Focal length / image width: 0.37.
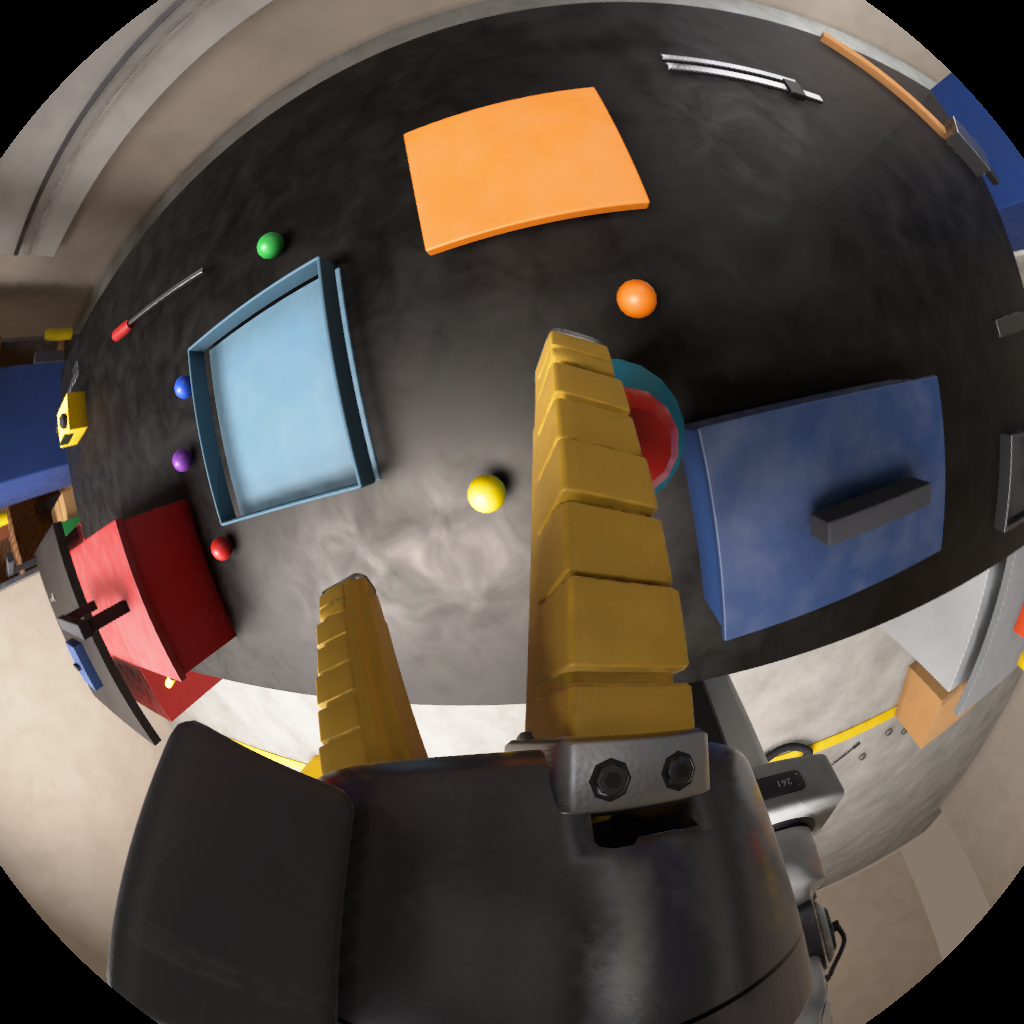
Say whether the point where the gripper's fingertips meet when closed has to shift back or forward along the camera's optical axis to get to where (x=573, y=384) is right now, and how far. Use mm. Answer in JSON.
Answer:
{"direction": "back", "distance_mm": 67}

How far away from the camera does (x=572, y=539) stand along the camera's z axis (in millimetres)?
50

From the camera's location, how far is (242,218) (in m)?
0.282

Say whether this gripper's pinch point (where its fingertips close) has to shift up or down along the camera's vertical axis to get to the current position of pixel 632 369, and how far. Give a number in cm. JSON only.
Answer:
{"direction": "up", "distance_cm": 7.3}

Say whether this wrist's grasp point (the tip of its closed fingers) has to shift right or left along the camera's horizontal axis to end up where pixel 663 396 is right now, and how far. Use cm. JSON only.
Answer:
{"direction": "right", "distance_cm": 6.5}

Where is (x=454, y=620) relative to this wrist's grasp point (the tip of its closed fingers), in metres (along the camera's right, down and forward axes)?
(-0.057, 0.096, 0.221)

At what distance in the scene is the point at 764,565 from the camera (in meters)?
0.228

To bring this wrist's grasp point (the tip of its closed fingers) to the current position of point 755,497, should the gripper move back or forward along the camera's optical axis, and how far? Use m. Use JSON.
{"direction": "forward", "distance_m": 0.077}

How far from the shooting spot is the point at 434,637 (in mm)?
372

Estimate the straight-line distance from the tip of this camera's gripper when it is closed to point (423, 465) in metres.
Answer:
0.207

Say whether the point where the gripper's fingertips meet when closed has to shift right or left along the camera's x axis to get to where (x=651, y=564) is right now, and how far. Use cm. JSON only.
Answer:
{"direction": "right", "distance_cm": 2.1}

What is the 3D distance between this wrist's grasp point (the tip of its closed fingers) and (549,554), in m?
0.086

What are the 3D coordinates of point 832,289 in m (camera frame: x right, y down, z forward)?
(0.301, -0.209, 0.215)

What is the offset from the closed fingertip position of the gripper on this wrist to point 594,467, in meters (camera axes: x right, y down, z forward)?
(0.014, -0.020, -0.082)

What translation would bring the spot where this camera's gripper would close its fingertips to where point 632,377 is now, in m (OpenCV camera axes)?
(0.051, -0.069, 0.003)

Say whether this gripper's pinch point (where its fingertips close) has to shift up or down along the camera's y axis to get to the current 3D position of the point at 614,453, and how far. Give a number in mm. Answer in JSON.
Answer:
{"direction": "up", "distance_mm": 23}

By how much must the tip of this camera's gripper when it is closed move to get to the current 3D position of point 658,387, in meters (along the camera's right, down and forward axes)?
(0.063, -0.066, 0.005)

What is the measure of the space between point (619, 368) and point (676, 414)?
32 millimetres
